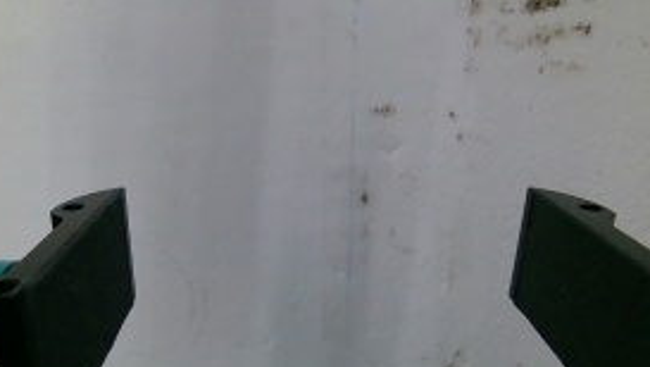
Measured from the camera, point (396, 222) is 19 cm away.
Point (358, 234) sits 19 cm from the camera.
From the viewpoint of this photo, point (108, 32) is 19 cm away.
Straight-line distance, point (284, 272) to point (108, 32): 11 cm.
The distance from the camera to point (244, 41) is 18 cm.
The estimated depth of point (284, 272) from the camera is 20 cm.
